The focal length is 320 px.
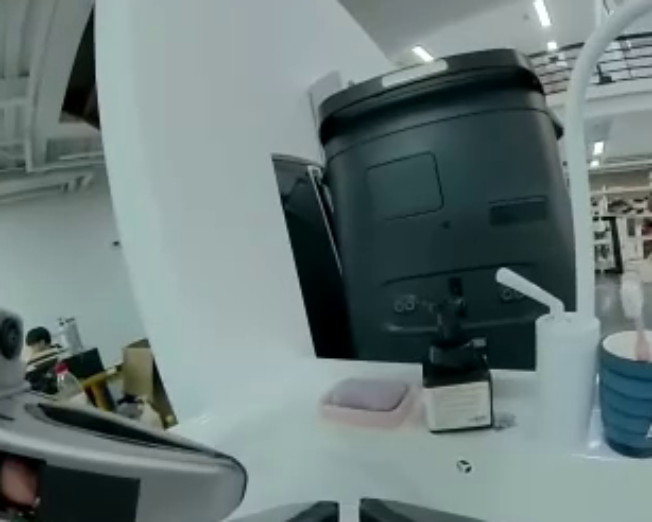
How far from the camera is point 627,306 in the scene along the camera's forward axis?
0.144 metres

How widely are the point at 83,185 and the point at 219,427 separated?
4.213 metres

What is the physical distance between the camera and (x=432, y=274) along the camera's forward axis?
2.161 feet

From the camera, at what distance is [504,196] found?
595mm

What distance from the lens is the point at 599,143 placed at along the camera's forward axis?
3961 millimetres

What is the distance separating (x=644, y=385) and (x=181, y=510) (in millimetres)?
294

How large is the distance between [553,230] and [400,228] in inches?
12.29

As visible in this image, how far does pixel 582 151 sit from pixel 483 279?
444 mm

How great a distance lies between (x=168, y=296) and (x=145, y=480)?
1.337 feet

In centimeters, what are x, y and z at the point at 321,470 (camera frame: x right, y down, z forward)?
(-0.8, 25.9, 34.5)

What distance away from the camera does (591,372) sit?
0.206m

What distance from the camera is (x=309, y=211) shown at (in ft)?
3.516

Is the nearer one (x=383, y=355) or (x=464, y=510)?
(x=464, y=510)

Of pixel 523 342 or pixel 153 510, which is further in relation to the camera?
pixel 523 342

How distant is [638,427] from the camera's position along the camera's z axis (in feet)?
0.523

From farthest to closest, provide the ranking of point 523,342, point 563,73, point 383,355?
point 563,73, point 383,355, point 523,342

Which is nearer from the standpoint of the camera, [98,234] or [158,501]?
[158,501]

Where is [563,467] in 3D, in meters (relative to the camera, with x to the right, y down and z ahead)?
(0.213, 0.172, 0.200)

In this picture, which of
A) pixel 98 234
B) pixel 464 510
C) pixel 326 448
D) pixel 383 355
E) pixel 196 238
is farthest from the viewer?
pixel 98 234

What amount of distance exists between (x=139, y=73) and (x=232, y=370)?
0.485m

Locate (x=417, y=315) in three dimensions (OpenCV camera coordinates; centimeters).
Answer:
(19.9, 11.4, 67.7)

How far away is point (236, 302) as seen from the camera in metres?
0.512

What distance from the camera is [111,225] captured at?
11.927ft
